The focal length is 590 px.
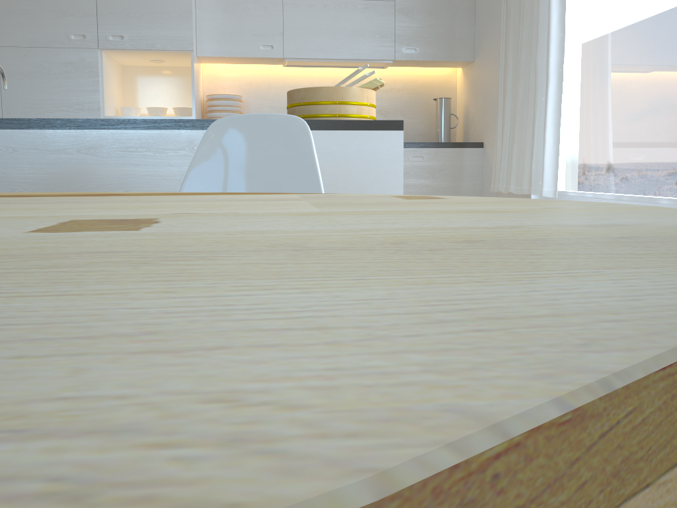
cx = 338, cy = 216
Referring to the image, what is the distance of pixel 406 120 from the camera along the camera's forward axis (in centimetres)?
467

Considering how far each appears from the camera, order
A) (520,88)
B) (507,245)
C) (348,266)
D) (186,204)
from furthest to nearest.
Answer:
(520,88) > (186,204) > (507,245) > (348,266)

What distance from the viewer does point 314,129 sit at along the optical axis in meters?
2.21

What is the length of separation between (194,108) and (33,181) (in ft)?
6.26

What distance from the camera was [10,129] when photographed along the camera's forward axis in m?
2.07

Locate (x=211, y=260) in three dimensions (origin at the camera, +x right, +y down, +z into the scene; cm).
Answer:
(-5, 2, 23)

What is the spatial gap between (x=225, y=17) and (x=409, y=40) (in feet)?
4.32

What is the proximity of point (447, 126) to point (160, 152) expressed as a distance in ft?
9.19

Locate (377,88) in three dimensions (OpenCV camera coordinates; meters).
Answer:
(0.16, -0.54, 2.44)

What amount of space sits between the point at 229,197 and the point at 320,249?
526 millimetres

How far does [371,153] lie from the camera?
88.3 inches

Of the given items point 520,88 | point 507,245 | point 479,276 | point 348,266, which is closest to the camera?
point 479,276

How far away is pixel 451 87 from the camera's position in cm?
470

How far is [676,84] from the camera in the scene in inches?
93.0

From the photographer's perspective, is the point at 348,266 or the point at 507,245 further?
the point at 507,245

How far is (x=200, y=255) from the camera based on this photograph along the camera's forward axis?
0.81 ft

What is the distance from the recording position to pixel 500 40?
12.0ft

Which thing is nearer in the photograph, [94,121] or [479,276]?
[479,276]

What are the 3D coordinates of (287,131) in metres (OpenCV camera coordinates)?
(-0.12, -0.21, 1.41)

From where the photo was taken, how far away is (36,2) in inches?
146

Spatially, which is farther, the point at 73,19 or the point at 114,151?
the point at 73,19

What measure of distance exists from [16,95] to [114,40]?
28.0 inches

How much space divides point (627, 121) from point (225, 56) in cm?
262
